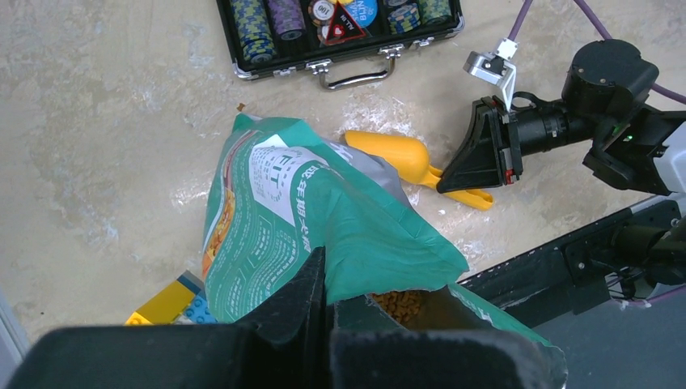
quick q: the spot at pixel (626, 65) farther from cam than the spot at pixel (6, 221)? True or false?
False
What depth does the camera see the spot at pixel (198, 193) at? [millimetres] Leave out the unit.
460
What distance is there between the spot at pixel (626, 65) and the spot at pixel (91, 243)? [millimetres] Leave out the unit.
636
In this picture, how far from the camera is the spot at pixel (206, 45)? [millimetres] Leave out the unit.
446
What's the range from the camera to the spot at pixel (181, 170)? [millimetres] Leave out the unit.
456
